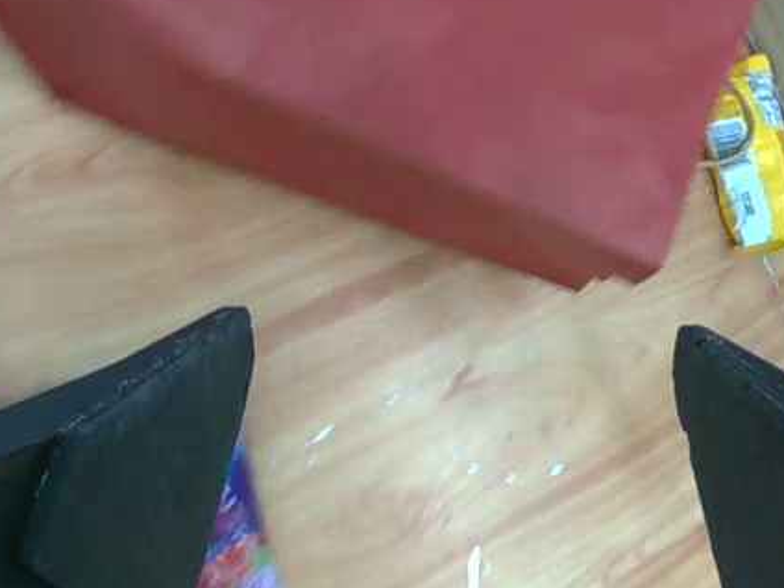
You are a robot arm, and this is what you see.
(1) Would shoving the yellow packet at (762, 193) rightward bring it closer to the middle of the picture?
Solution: No.
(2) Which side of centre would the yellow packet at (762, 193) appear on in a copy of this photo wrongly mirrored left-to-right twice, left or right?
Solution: Right.
